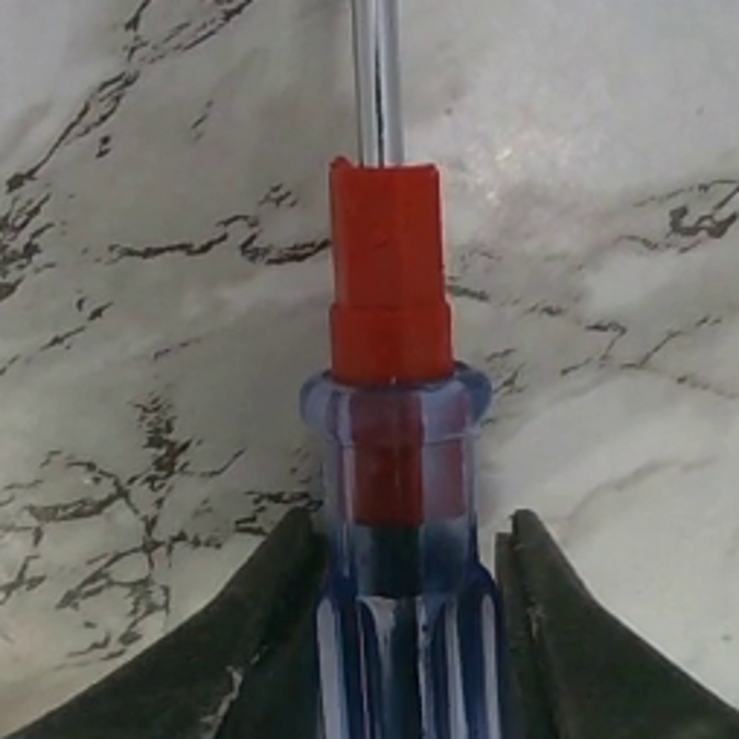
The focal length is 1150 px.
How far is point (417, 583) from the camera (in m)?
0.126
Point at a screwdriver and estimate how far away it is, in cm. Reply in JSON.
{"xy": [414, 673], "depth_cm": 12.8}
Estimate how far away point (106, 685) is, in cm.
8.9
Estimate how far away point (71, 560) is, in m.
0.144
